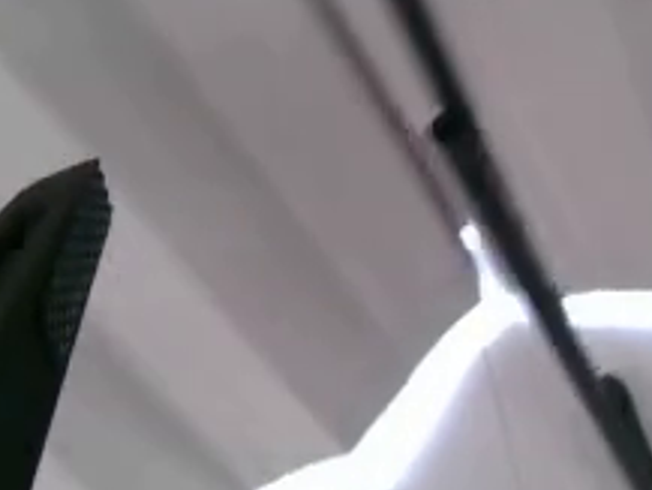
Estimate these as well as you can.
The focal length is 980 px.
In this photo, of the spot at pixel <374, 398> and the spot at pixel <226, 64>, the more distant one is the spot at pixel <374, 398>.
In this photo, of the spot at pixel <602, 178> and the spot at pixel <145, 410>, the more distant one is the spot at pixel <145, 410>.
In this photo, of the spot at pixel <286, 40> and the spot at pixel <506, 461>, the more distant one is the spot at pixel <506, 461>.
